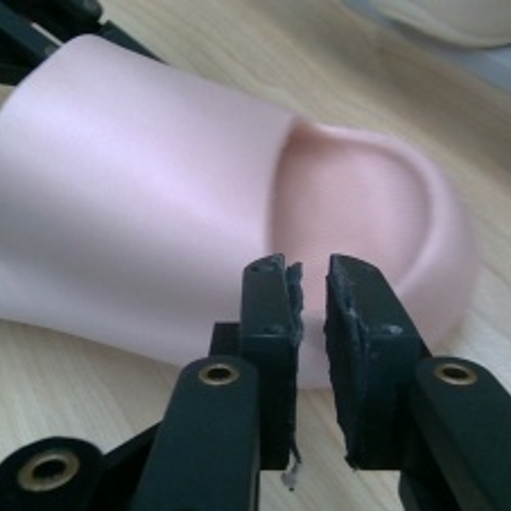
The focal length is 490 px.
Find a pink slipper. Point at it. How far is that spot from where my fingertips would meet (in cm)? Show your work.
Where the fingertips would meet: pixel (307, 299), depth ≈ 11.2 cm
Pink slipper: pixel (80, 222), depth ≈ 14.9 cm
Forward = object depth - fingertip depth = 14.9 - 11.2 = 3.7 cm
Right of the fingertips ≈ -6.6 cm
Down from the fingertips ≈ -2.1 cm
Total distance = √(forward² + right² + down²) = √(3.7² + (-6.6)² + (-2.1)²) = 7.9 cm
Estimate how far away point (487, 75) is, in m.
0.211
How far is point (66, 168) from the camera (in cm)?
14.7
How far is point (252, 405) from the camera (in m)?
0.065
